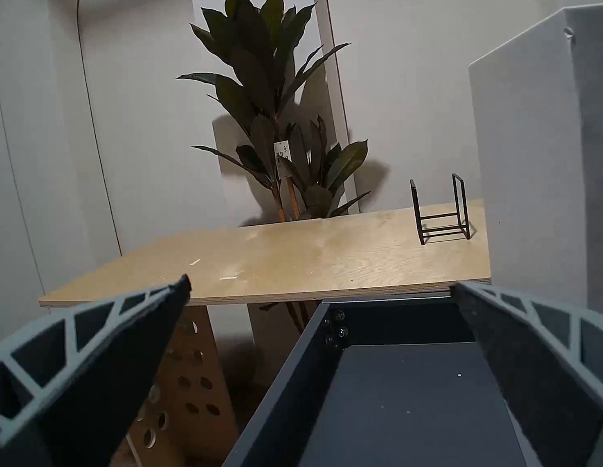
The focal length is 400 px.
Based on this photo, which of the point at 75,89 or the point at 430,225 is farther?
the point at 75,89

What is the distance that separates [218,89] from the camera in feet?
3.967

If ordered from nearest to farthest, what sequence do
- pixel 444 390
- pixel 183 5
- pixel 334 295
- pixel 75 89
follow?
pixel 444 390 < pixel 334 295 < pixel 183 5 < pixel 75 89

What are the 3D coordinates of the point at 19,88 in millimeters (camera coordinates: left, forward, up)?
(1401, 1794, 683)

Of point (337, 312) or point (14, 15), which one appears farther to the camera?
point (14, 15)

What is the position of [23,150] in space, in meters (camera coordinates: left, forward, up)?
(1.409, 1.893, 0.390)

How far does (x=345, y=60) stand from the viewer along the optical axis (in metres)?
1.504

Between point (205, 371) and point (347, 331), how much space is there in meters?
1.017

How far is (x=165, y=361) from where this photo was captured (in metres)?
1.365

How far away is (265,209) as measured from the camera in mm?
1583

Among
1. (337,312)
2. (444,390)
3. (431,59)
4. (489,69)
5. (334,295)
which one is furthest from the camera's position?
(431,59)

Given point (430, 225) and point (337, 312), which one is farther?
point (430, 225)

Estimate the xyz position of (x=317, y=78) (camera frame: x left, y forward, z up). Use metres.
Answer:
(-0.051, 1.367, 0.551)

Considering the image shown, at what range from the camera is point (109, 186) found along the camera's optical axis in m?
2.030

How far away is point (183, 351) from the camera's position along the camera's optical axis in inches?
52.47

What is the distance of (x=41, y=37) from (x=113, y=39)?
1.112 feet

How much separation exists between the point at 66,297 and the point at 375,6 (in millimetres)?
1424

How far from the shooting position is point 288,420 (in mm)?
311

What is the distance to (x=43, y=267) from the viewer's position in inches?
81.72

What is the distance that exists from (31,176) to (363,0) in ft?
5.905

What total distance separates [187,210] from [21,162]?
911mm

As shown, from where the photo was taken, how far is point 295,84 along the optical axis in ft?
4.188

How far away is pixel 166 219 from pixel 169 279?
3.244 ft
